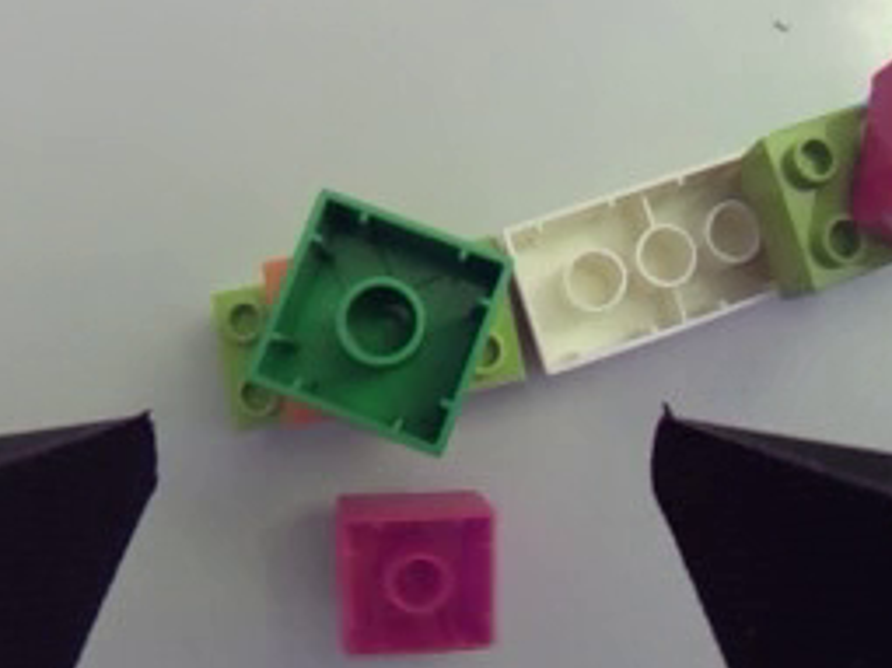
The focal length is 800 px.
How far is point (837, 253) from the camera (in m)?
0.13
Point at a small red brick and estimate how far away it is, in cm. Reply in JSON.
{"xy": [418, 575], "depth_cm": 15.1}
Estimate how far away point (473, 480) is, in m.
0.18
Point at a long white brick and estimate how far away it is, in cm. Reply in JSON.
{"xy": [645, 267], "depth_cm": 16.0}
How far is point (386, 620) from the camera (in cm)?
14.9
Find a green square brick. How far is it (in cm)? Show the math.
Pixel: (372, 320)
Endpoints: (352, 420), (420, 225)
Span in the image = √((420 − 352)² + (420 − 225)²) = 207 px
True span ≈ 3.2 cm
Depth = focal length × true span / span in the image = 800 × 3.2 / 207 = 12.4 cm
